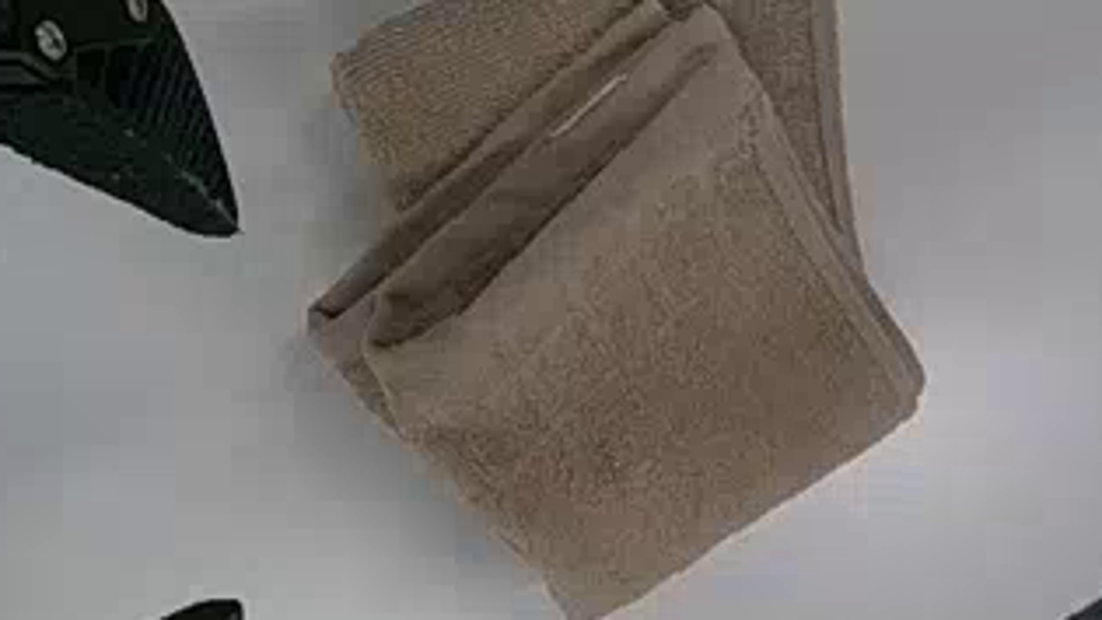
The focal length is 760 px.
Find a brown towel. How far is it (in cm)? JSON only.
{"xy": [610, 331], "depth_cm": 27.3}
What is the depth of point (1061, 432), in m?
0.393
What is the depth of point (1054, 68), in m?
0.324
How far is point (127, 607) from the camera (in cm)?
28.6
